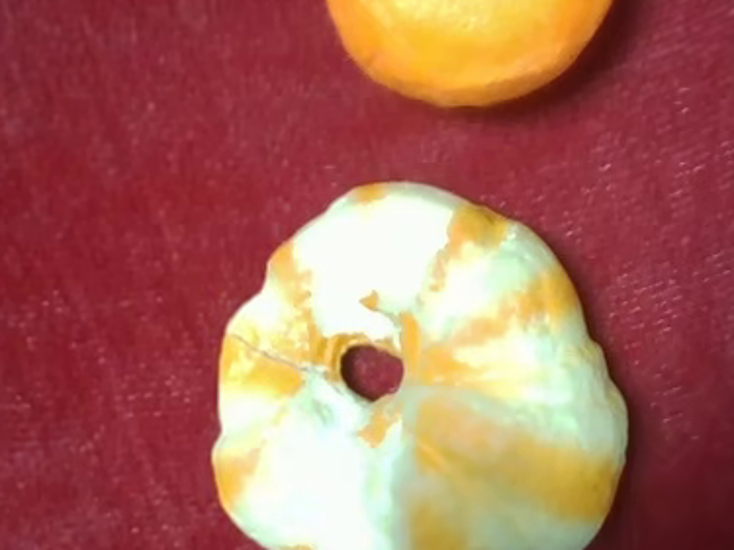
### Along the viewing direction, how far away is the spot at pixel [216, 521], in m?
About 0.32 meters.

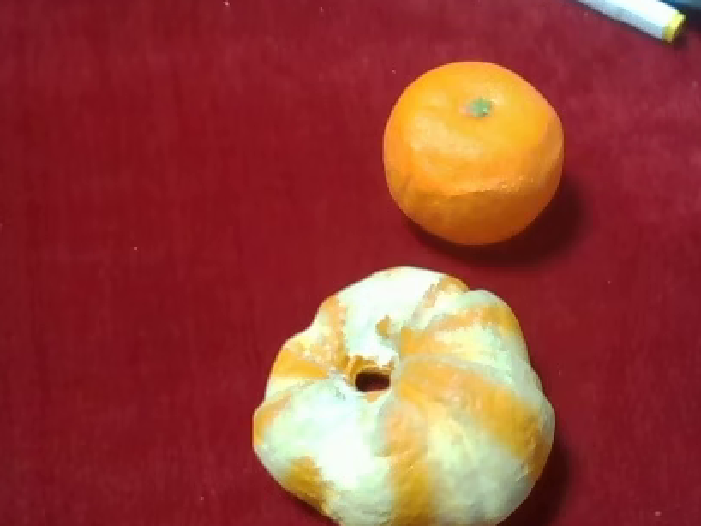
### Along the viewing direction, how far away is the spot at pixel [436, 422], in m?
About 0.34 meters.

